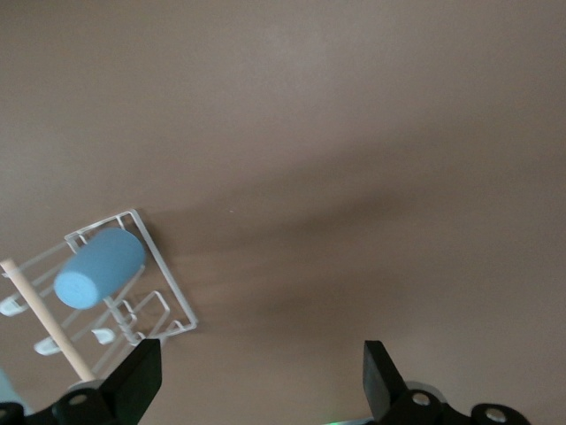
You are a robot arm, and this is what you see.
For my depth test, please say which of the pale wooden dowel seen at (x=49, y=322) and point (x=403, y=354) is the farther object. point (x=403, y=354)
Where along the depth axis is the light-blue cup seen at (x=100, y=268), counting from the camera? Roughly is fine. 17 inches
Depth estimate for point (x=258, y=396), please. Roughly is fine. 25 inches
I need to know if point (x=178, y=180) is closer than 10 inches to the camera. no
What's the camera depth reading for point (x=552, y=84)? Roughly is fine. 17 inches
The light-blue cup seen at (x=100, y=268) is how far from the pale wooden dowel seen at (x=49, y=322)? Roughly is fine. 3 inches
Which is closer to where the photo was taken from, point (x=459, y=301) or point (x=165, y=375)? point (x=459, y=301)
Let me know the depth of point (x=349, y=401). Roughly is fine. 25 inches
